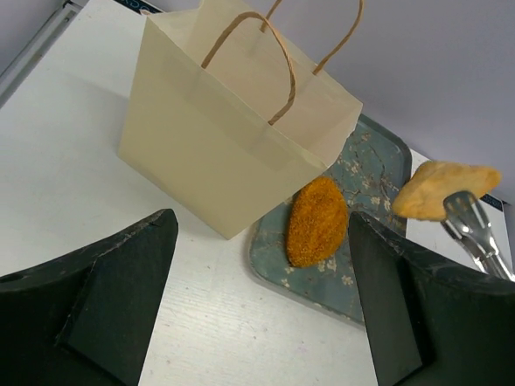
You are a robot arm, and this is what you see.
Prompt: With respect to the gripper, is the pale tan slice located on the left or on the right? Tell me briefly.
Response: Right for the pale tan slice.

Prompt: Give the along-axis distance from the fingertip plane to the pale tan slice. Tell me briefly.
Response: The pale tan slice: 18.9 cm.

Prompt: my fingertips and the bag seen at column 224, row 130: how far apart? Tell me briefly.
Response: That's about 21.7 cm.

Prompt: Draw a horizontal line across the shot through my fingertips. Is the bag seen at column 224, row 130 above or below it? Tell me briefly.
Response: In the shot, the bag seen at column 224, row 130 is above the fingertips.

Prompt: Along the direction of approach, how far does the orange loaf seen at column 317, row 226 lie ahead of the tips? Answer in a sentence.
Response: The orange loaf seen at column 317, row 226 is 21.1 cm ahead.

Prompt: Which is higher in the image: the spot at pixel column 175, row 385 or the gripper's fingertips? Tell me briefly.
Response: The gripper's fingertips are higher in the image.

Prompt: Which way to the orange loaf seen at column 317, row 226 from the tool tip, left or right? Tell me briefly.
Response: right

